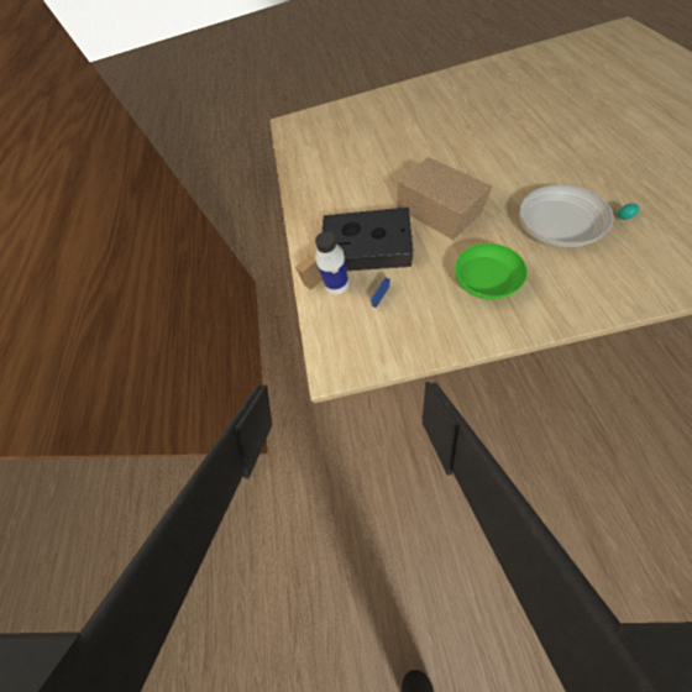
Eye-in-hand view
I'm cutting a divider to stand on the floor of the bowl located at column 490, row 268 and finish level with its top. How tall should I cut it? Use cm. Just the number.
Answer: 2.1
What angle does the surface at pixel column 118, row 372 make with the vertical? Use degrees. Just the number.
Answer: 0
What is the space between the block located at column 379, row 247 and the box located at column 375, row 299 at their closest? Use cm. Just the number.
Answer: 3.7
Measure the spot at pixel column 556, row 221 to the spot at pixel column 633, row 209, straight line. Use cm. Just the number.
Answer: 10.7
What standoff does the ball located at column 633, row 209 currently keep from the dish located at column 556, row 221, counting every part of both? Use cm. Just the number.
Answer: 2.5
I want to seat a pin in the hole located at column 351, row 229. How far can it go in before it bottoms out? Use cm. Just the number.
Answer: 1.5
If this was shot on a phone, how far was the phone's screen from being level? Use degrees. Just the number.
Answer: 24
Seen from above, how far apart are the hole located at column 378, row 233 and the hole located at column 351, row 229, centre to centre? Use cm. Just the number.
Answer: 5.4
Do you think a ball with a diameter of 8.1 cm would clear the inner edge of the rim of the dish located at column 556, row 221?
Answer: yes
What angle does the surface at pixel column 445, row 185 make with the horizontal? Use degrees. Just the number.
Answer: 0
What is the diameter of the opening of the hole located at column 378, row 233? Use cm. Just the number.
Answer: 2.9
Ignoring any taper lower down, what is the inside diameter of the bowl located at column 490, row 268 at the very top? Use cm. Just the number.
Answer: 10.6
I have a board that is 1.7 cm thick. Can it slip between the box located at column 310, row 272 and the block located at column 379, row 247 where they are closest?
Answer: no
